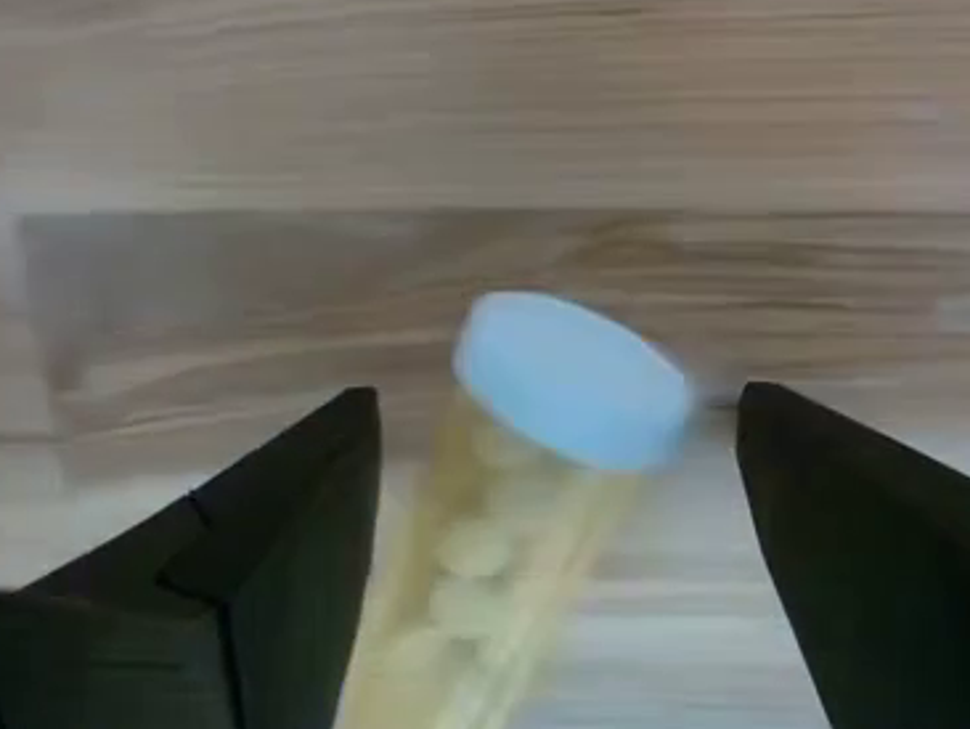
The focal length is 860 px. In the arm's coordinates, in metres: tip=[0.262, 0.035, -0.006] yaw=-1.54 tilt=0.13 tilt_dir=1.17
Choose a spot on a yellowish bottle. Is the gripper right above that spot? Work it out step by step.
Yellowish bottle: pixel (573, 401)
Going straight down, the gripper lands at: (560, 420)
Gap right in the picture ≈ 0.001 m
Gap up in the picture ≈ 0.002 m
Picture right, in the arm's axes = (cos(yaw), sin(yaw)) = (cos(-1.54), sin(-1.54)) = (0.031, -1.000)
Picture up, in the arm's axes = (-sin(yaw), cos(yaw)) = (1.000, 0.031)
Move = gap right × picture right + gap up × picture up = 0.001 × (0.031, -1.000) + 0.002 × (1.000, 0.031) = (0.002, -0.001) m
Target = tip + move = (0.262, 0.035) + (0.002, -0.001) = (0.264, 0.034) m
Length of the move = √(0.002² + (-0.001)²) = 0.002 m
Lined up (within 0.02 m)? 0.002 < 0.02, so yes
